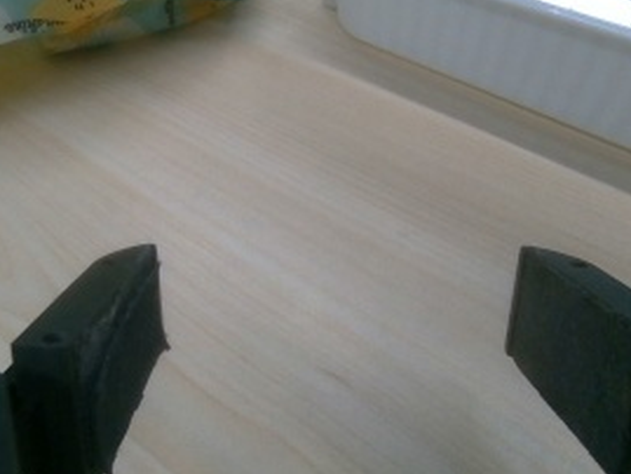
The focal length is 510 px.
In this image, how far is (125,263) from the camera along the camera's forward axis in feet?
0.272

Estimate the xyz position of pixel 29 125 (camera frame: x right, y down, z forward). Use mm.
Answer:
(-110, -43, 190)

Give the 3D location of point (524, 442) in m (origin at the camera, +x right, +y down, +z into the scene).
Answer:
(0.049, 0.049, 0.123)

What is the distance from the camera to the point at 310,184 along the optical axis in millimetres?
167

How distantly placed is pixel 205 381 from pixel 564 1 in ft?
0.655

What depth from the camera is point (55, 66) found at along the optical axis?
208 mm

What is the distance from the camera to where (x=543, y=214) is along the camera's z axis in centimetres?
15.6

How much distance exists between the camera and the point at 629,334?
0.232 feet

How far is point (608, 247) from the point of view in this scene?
0.150 metres

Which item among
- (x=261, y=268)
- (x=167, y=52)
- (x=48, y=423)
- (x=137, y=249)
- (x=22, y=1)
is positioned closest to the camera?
(x=48, y=423)

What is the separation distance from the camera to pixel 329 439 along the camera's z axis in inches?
4.92

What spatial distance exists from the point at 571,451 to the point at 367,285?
63mm

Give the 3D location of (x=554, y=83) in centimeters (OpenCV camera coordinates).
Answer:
(7.3, -4.7, 16.1)

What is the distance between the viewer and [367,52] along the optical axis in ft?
0.656

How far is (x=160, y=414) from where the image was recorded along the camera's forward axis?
5.11 inches

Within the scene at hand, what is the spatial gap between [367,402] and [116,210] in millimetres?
101

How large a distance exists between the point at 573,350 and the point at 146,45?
0.197 meters

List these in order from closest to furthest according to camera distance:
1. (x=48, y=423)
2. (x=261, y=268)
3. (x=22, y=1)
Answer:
(x=48, y=423), (x=261, y=268), (x=22, y=1)

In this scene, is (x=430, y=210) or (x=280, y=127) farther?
(x=280, y=127)

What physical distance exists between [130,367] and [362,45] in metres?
0.165

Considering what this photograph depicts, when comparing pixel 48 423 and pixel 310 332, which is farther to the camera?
pixel 310 332

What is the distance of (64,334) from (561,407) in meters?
0.078

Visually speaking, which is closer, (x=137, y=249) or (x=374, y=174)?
(x=137, y=249)
